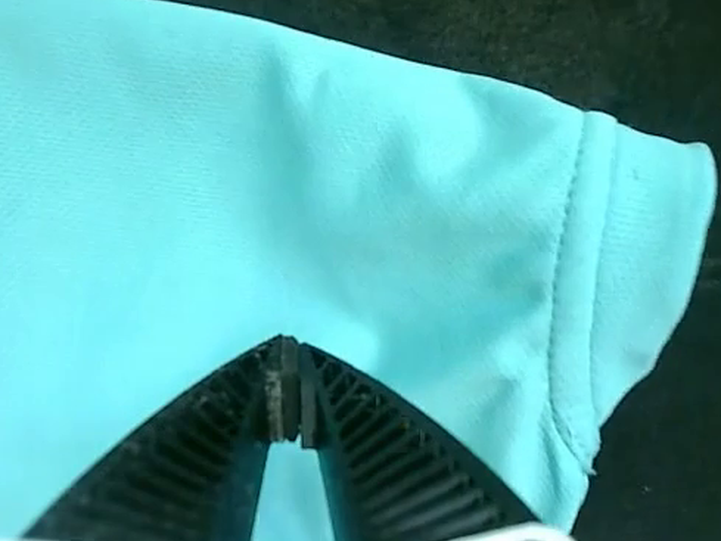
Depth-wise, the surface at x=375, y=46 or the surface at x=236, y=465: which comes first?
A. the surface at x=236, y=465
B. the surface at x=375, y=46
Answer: A. the surface at x=236, y=465
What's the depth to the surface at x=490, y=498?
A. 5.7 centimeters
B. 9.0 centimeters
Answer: B. 9.0 centimeters
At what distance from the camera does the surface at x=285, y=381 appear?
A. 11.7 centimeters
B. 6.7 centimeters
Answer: A. 11.7 centimeters
